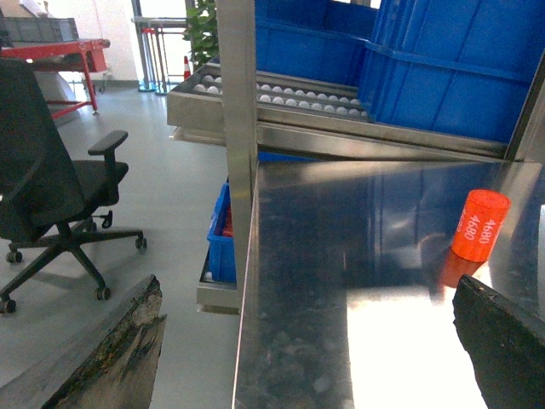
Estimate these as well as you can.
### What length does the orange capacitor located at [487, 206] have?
I make the orange capacitor located at [487, 206] about 9.4 cm.

